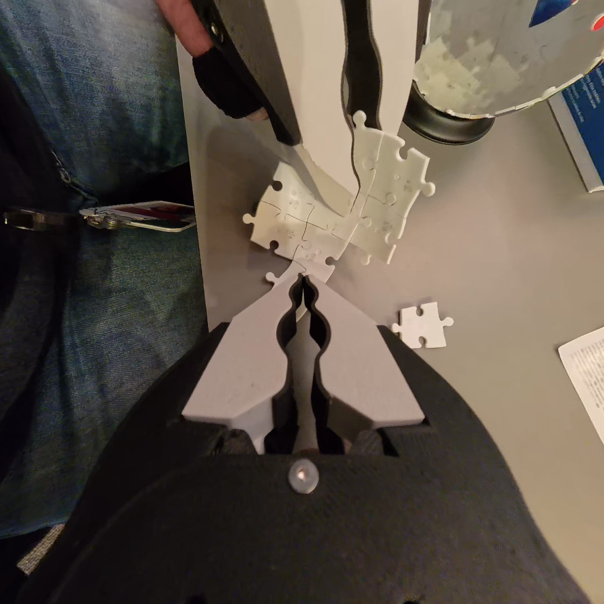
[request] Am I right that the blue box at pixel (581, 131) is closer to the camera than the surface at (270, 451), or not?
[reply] nope
